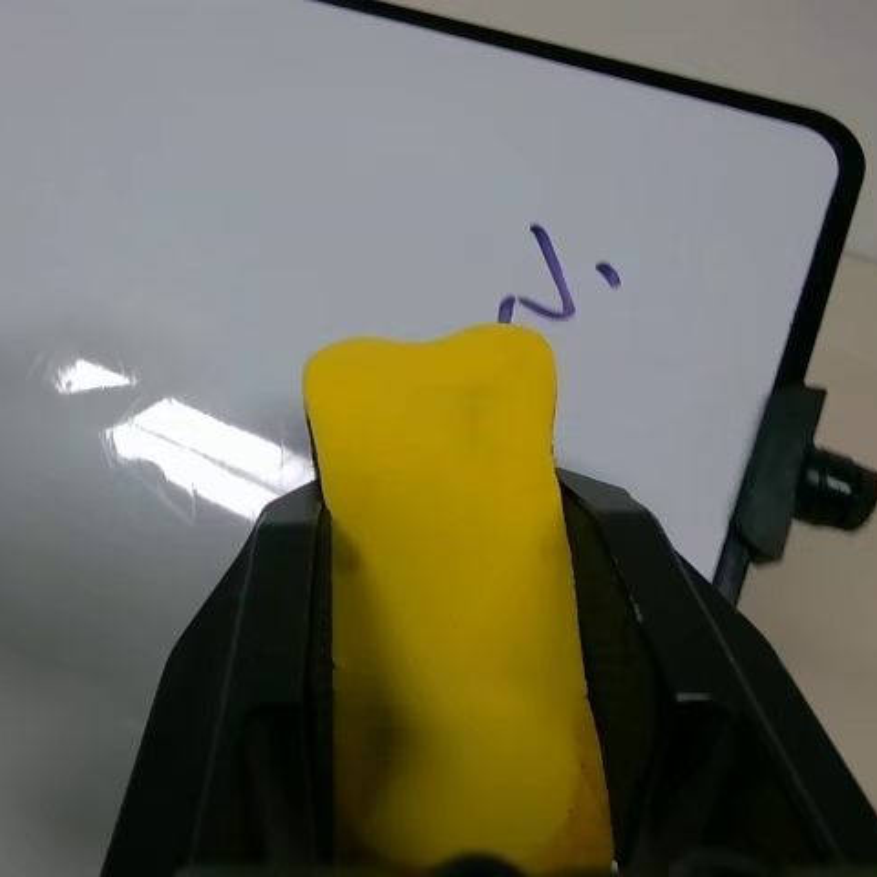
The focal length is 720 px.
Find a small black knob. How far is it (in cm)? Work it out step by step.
Location: (834, 488)
Edge pixels: (826, 526), (849, 457)
Size in the image = √((849 - 826)² + (526 - 457)²) = 73 px
Physical size ≈ 1.4 cm
Depth = focal length × physical size / size in the image = 720 × 1.4 / 73 = 13.8 cm
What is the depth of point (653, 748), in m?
0.066
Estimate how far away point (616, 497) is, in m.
0.091
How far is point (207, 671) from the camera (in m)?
0.066
